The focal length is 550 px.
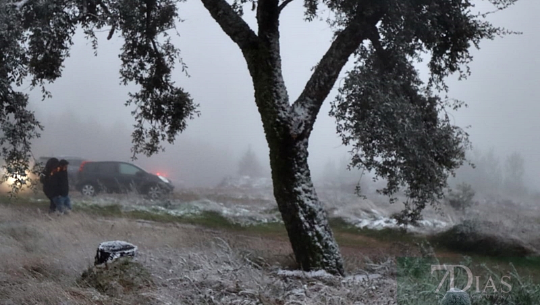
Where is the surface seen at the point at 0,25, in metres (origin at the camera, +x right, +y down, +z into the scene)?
(-4.15, -1.95, 8.40)

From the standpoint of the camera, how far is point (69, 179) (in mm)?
13383

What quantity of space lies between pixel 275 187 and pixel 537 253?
567 cm

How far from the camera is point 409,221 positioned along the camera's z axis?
1100cm

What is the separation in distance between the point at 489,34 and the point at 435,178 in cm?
275

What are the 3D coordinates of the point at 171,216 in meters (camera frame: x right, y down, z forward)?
(-2.60, 1.70, 14.46)

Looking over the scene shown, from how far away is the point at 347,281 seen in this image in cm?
710

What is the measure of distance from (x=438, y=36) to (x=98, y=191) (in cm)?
935

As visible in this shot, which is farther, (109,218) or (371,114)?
(109,218)

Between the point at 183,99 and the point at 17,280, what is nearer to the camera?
the point at 17,280

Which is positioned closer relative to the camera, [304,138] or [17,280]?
[17,280]

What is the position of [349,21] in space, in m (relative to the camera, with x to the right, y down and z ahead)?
(1.38, -2.25, 9.43)

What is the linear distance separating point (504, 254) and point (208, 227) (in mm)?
6809

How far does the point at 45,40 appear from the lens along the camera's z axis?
30.7 ft

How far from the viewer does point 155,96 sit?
11648 millimetres

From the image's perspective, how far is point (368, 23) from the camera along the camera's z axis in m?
9.12

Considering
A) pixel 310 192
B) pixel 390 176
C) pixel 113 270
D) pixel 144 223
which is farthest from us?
pixel 144 223

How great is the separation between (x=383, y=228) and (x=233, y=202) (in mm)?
4531

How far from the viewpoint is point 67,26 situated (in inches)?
398

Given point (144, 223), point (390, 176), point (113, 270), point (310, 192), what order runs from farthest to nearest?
1. point (144, 223)
2. point (390, 176)
3. point (310, 192)
4. point (113, 270)

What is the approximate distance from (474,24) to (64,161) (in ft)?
30.1

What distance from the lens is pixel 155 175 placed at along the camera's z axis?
13766 mm

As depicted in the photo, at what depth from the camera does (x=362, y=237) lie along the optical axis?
1391cm
